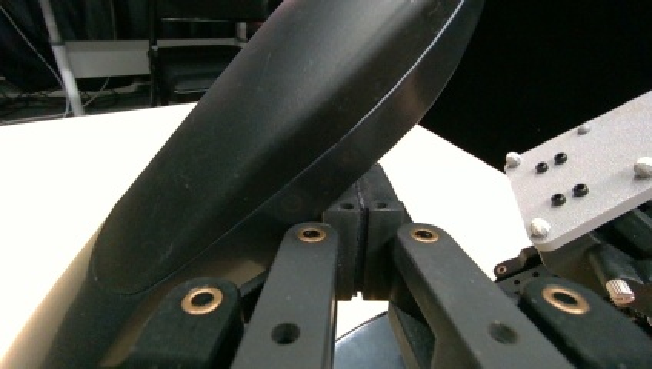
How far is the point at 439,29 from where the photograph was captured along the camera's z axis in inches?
2.98

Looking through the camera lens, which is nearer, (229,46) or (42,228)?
(42,228)

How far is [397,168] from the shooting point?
42.1 cm

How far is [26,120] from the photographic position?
4.853 ft

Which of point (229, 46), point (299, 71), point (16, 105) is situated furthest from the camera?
point (16, 105)

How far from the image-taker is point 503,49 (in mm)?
915

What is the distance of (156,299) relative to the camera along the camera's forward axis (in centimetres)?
8.2

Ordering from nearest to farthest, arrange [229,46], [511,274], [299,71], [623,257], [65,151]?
[299,71] < [623,257] < [511,274] < [65,151] < [229,46]

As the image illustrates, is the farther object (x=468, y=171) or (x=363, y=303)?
(x=468, y=171)

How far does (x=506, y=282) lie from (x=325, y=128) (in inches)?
6.10

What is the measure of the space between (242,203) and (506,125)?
1.059 metres

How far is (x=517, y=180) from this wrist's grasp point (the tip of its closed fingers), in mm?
71

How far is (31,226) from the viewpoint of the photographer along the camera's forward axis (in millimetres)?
260

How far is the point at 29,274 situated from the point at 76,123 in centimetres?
22.7

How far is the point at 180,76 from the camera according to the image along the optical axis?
106.8 centimetres

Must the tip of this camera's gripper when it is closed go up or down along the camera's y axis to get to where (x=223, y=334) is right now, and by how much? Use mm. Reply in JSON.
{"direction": "down", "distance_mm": 17}

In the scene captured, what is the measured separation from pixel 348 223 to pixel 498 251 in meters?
0.290

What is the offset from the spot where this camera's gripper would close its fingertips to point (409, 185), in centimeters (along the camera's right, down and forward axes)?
(9.0, -0.5, 27.8)

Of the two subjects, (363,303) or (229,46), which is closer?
(363,303)

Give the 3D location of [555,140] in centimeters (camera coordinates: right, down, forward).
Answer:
(9.4, -1.8, 13.4)

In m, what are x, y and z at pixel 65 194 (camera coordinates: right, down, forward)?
(-0.230, 0.009, 0.293)

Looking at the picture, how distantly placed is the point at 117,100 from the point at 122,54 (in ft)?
1.398

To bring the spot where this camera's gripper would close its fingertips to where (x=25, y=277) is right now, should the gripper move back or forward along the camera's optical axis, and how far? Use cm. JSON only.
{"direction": "forward", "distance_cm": 11.2}

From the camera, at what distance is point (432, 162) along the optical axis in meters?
0.448

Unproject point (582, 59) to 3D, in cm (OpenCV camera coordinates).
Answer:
(61.5, -29.8, 78.8)

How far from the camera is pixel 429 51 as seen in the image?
0.076 metres

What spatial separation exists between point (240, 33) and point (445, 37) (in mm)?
1738
